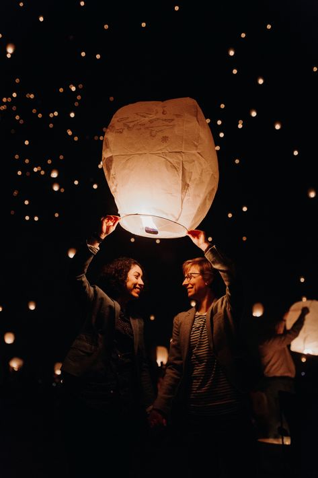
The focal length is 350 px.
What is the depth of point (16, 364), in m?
6.168
